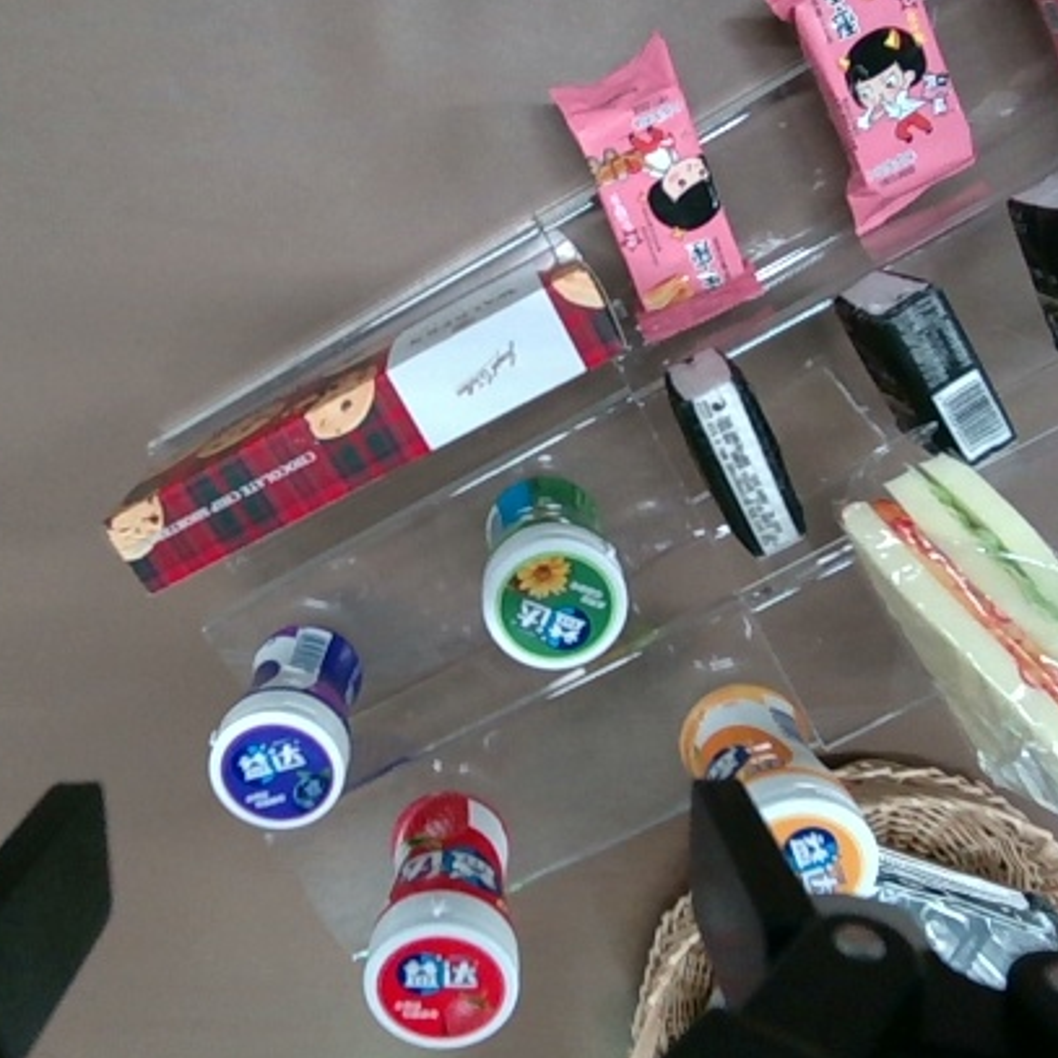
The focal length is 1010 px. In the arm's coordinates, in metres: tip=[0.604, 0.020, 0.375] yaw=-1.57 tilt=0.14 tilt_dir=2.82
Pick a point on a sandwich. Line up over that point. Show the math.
Sandwich: at (1046, 653)
Spot straight below the gripper: (477, 406)
Error right in the image ≈ 0.195 m
Error up in the image ≈ -0.068 m
Image right, in the arm's axes = (cos(yaw), sin(yaw)) = (cos(-1.57), sin(-1.57)) = (0.001, -1.000)
Image up, in the arm's axes = (-sin(yaw), cos(yaw)) = (1.000, 0.001)
Move = error right × image right + error up × image up = 0.195 × (0.001, -1.000) + (-0.068) × (1.000, 0.001) = (-0.068, -0.195) m
Goal = tip + move = (0.604, 0.020) + (-0.068, -0.195) = (0.536, -0.175) m
Length of the move = √((-0.068)² + (-0.195)²) = 0.207 m
Lined up already (within 0.02 m)? 0.207 ≥ 0.02, so no
